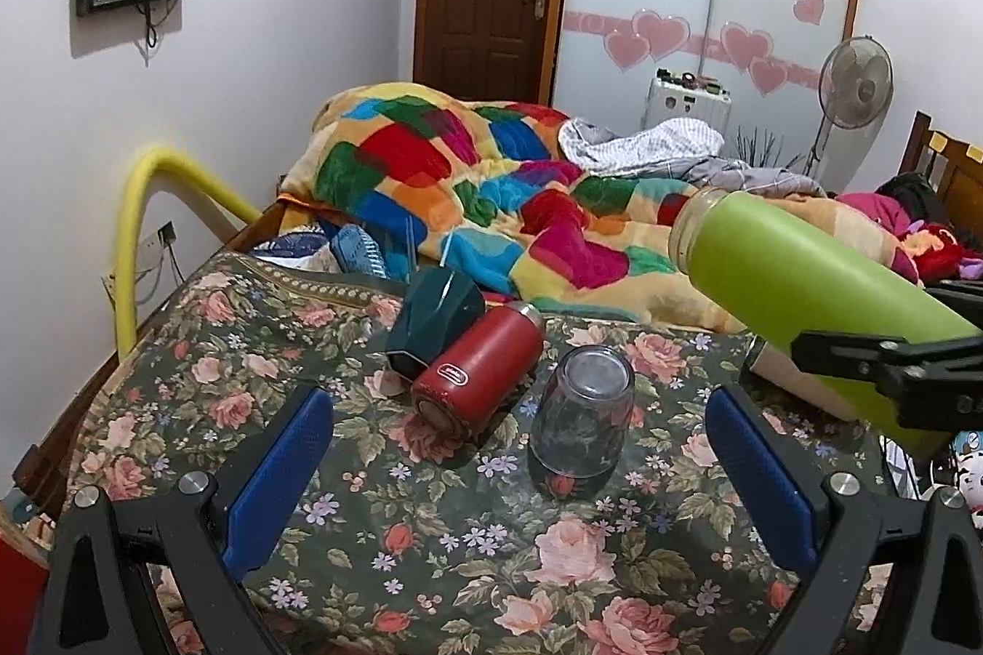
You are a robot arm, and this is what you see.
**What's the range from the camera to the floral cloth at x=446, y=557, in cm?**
24.9 cm, roughly.

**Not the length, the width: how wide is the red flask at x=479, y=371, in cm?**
Roughly 6.3 cm.

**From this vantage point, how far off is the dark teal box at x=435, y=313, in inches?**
The camera is 14.4 in from the dark teal box at x=435, y=313.

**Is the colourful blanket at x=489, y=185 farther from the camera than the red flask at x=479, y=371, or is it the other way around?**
I think the colourful blanket.

